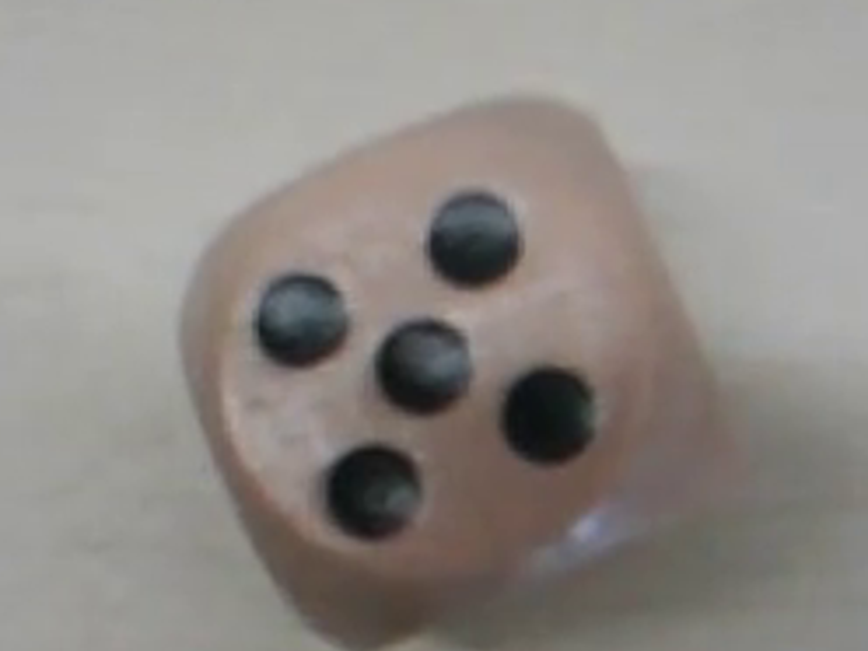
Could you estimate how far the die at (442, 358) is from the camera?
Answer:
The die at (442, 358) sits about 10.3 centimetres away.
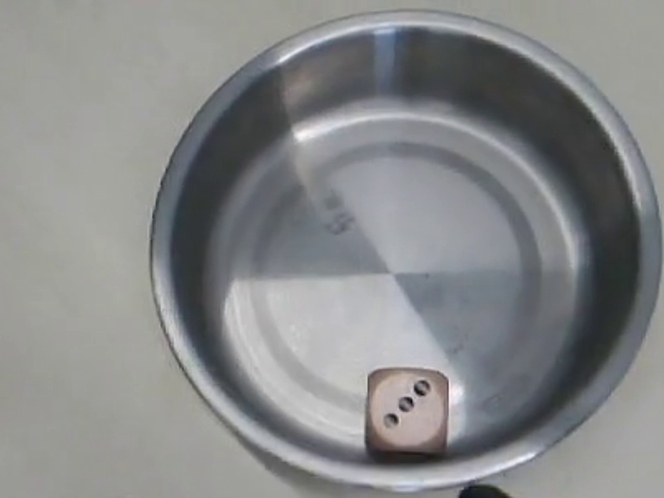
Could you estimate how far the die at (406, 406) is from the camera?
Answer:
The die at (406, 406) sits about 28.9 centimetres away.
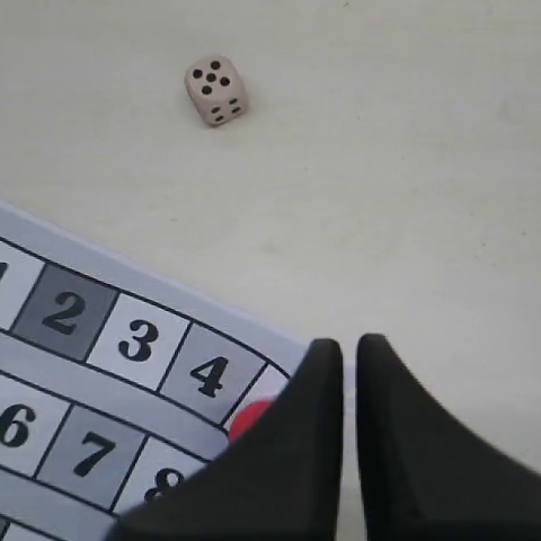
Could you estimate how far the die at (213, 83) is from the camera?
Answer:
The die at (213, 83) sits about 32.1 centimetres away.
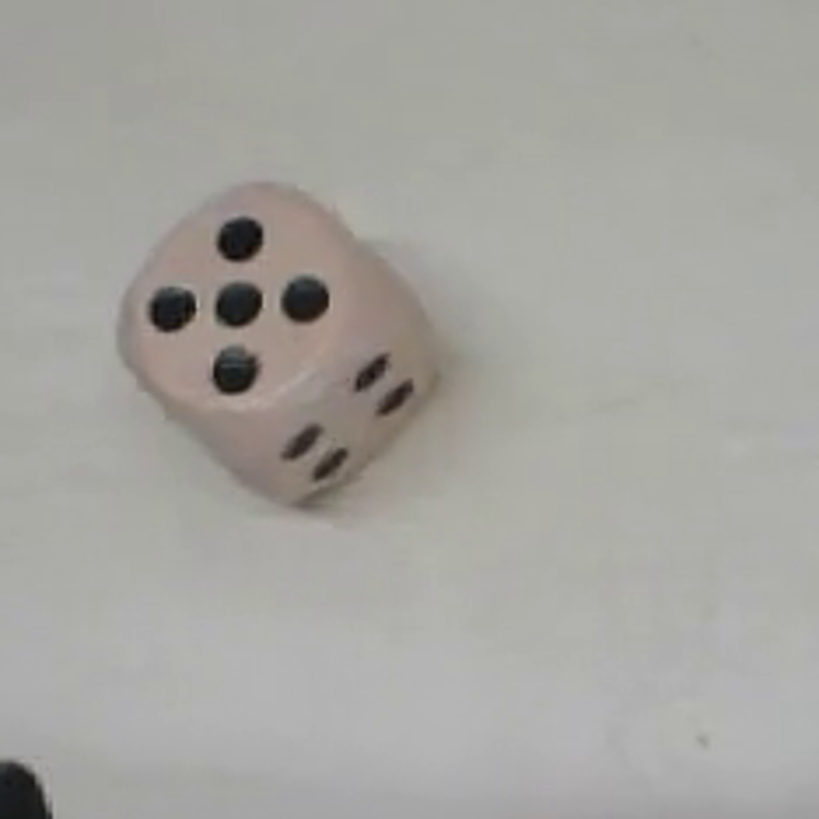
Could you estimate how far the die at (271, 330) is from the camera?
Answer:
The die at (271, 330) sits about 19.7 centimetres away.
